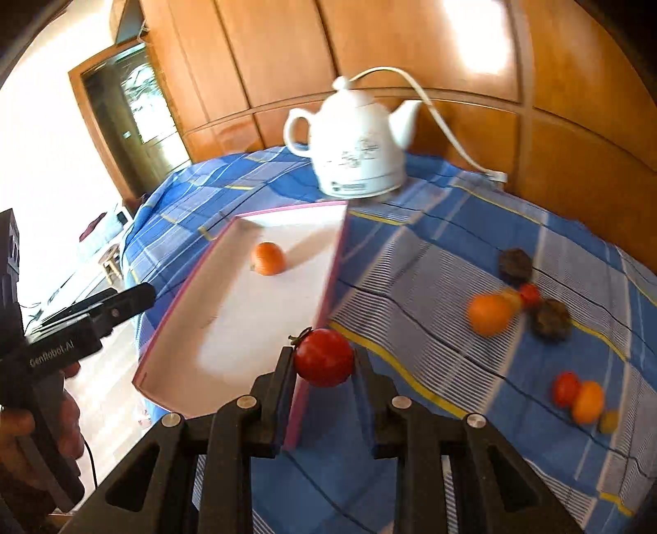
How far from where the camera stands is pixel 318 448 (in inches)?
6.32

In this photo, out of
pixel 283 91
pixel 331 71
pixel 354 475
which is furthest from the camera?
pixel 283 91

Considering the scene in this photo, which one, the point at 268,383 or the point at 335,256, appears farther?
the point at 335,256

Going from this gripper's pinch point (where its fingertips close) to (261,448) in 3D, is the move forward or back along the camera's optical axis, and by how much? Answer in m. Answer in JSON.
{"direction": "back", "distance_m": 0.064}

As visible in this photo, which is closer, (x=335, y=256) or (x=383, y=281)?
(x=383, y=281)

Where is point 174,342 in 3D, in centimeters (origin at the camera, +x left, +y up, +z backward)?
(17.8, -6.7, -26.0)

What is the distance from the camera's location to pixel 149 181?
306.9 cm

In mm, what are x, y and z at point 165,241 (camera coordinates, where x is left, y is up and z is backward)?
(350, 101, -476)

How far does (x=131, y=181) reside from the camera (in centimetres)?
283.0

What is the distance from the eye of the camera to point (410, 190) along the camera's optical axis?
1.215 ft

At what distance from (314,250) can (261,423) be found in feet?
0.85

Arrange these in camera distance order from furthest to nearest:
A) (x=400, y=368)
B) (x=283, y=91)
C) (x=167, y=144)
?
(x=167, y=144) > (x=283, y=91) > (x=400, y=368)

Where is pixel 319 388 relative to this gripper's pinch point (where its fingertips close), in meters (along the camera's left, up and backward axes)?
(0.004, -0.046, -0.065)

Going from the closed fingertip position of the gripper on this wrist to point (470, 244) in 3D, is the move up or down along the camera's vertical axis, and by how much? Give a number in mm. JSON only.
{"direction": "up", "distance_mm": 88}

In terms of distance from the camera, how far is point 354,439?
0.16 m

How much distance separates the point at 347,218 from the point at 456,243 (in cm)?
14.1

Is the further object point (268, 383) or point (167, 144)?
point (167, 144)

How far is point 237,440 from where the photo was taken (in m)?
0.06

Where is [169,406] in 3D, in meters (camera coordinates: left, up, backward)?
(0.154, -0.120, -0.199)

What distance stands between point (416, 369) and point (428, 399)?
27 millimetres

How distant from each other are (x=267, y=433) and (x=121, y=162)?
4.39 m

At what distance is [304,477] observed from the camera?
0.15 metres

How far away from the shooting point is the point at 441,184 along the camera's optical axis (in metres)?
0.37

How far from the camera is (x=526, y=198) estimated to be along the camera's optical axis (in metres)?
0.32

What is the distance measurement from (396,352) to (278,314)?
12.6cm

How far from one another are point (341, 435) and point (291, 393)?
0.10 metres

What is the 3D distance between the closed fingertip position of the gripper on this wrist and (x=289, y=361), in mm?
27
